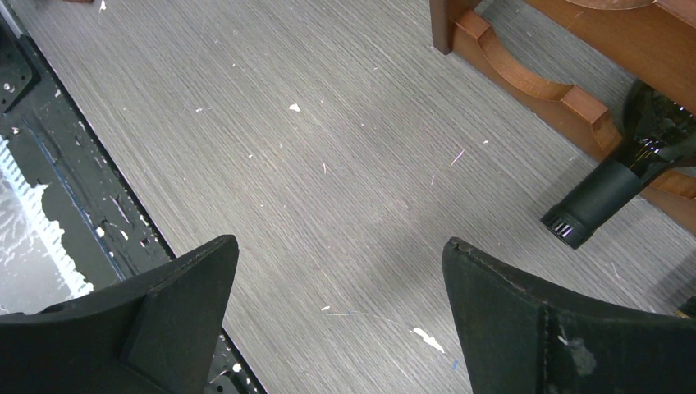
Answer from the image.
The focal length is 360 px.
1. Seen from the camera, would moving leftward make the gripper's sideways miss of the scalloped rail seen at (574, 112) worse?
Yes.
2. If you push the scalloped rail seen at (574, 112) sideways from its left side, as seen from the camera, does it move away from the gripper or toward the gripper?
Away from the gripper.
